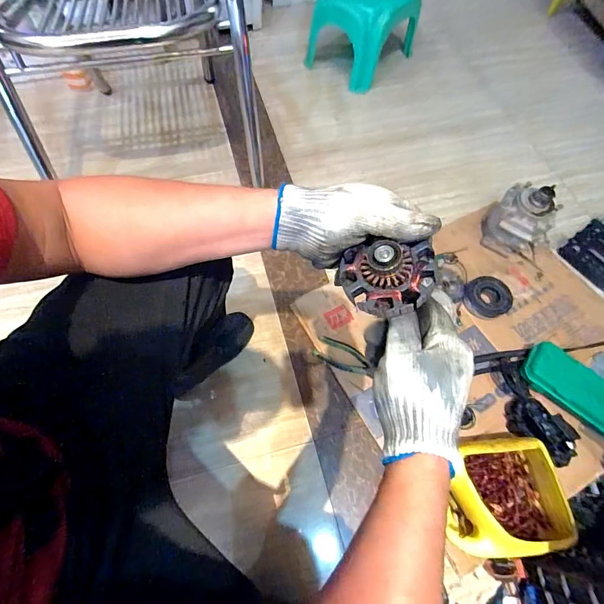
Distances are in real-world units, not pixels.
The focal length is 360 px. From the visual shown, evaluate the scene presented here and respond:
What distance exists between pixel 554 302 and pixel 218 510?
93.8 cm

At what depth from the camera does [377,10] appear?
115.6cm

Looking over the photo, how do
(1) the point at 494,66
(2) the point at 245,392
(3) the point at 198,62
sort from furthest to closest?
(1) the point at 494,66 > (3) the point at 198,62 > (2) the point at 245,392

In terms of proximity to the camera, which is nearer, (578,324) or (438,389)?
(438,389)

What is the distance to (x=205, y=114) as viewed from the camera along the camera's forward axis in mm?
1205

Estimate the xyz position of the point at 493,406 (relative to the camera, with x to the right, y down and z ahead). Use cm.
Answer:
(41.1, 22.5, 79.9)

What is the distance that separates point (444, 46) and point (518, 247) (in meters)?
1.12

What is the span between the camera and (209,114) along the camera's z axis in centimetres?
120.3

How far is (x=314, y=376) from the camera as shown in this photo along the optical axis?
81.0 cm

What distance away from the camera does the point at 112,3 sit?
827 millimetres

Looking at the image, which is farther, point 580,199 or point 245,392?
point 580,199

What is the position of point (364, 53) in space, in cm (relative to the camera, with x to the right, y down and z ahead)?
(20.5, -85.4, 122.4)

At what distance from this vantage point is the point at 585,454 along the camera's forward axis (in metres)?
0.75

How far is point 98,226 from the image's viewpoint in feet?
1.02

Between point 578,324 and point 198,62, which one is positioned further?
point 198,62

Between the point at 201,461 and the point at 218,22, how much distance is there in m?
0.90

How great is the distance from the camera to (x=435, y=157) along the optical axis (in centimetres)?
120.6

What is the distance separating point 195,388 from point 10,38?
744mm

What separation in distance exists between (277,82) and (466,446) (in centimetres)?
120.0

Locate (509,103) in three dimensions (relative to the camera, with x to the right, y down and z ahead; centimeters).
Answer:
(74.1, -72.2, 132.4)

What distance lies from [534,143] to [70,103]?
5.074 feet

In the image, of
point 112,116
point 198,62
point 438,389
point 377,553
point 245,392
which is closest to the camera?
point 377,553

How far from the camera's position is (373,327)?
335 mm
